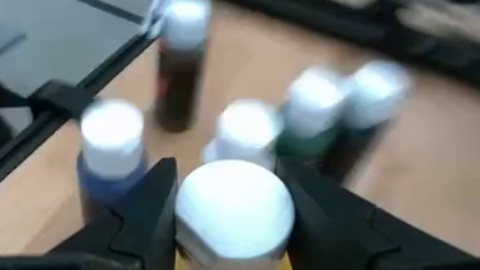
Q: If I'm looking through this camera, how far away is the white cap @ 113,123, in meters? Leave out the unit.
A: 0.171
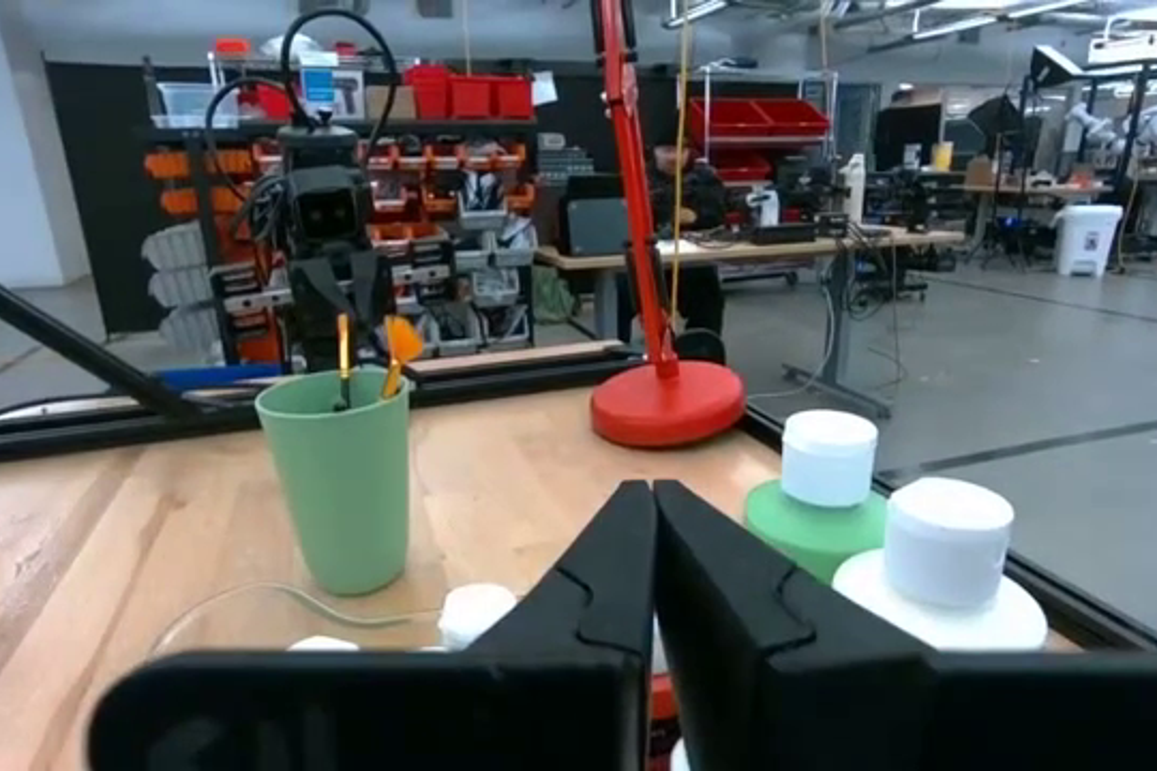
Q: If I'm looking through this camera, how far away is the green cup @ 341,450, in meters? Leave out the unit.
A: 0.382
